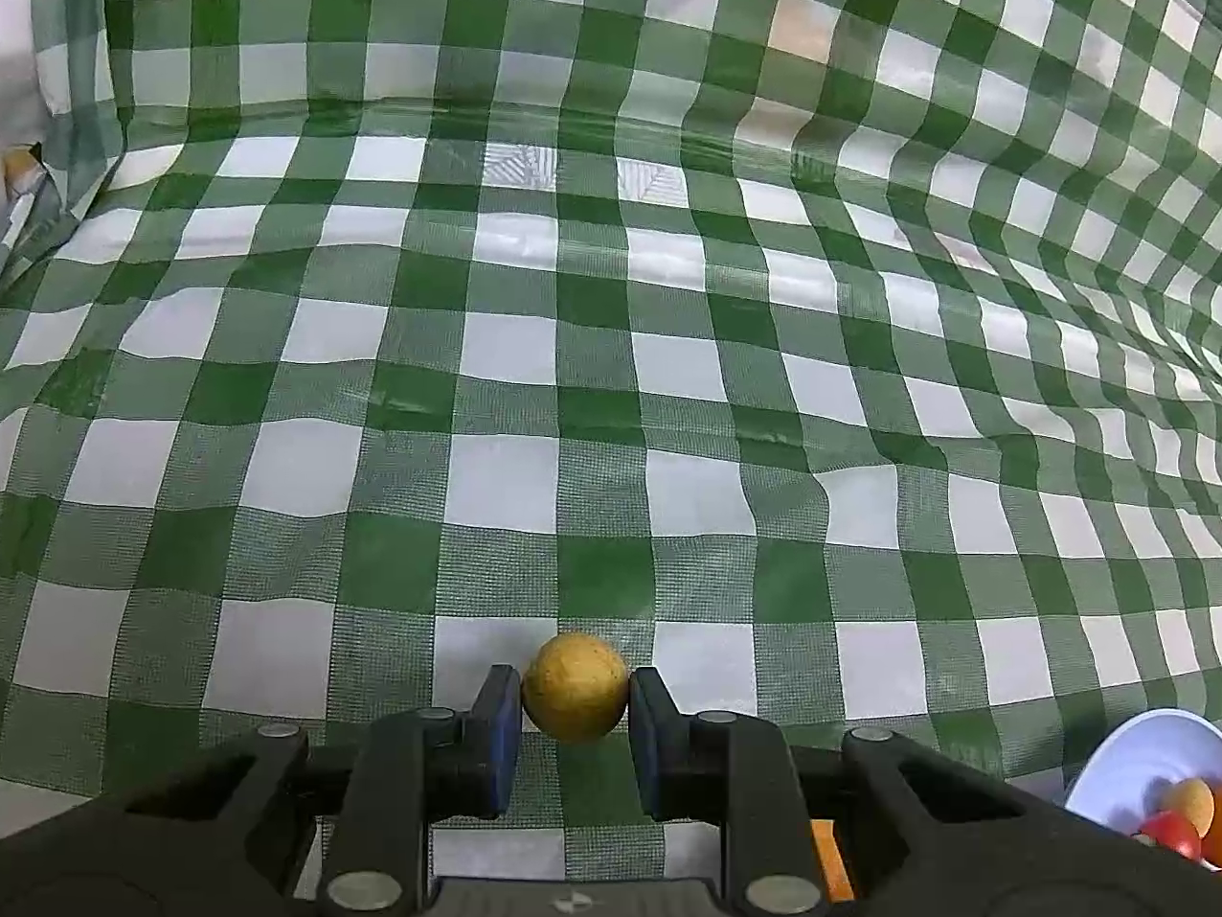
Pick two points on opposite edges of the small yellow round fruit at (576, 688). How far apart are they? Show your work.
Actual size: about 2.2 cm
Endpoints: (550, 734), (603, 641)
Size in pixels = sqrt((603 - 550)^2 + (734 - 641)^2) = 107 px
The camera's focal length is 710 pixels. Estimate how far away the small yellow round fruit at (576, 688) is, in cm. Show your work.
Depth = focal length * actual size / size in pixels = 710 * 2.2 / 107 = 14.6 cm
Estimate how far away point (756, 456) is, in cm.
23.6
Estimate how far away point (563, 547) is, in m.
0.204
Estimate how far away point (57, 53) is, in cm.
18.5
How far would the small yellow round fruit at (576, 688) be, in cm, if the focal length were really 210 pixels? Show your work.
Depth = focal length * actual size / size in pixels = 210 * 2.2 / 107 = 4.3 cm
